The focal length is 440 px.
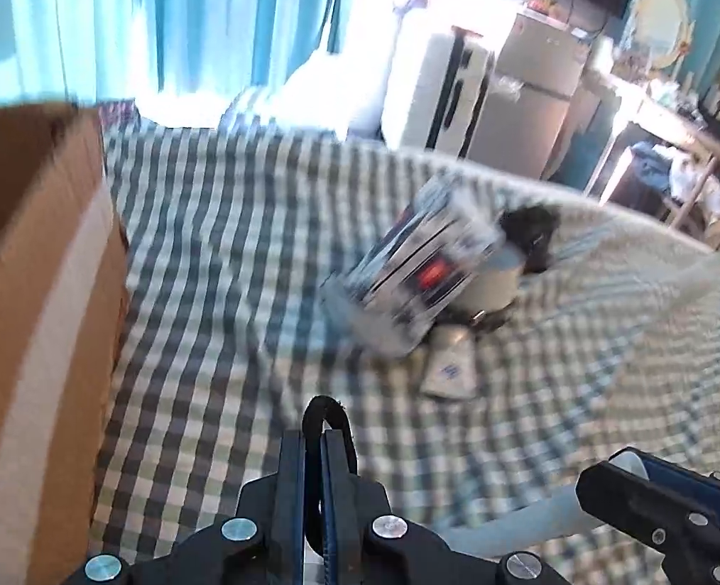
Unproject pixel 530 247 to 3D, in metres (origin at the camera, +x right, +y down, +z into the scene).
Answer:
(0.150, -0.041, 0.364)

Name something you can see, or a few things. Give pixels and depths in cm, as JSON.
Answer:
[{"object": "cardboard box", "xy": [40, 301], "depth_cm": 12.0}]

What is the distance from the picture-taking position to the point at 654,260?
443 millimetres

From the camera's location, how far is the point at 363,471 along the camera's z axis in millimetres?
228

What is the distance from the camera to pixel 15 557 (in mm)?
80

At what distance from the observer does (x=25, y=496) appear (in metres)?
0.095

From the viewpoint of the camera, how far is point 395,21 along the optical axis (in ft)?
5.499

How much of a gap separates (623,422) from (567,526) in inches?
8.50

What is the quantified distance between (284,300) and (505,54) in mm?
1588

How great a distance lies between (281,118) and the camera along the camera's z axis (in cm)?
147.5

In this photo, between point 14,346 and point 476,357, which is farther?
point 476,357

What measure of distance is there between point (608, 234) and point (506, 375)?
0.784 ft

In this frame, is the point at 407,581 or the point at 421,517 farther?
the point at 421,517

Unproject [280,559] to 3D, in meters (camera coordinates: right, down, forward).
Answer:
(-0.014, 0.049, 0.068)

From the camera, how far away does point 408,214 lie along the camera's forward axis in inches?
10.65

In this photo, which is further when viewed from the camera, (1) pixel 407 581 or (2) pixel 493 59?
(2) pixel 493 59

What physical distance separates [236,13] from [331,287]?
1923mm

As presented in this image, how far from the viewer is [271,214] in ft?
1.119
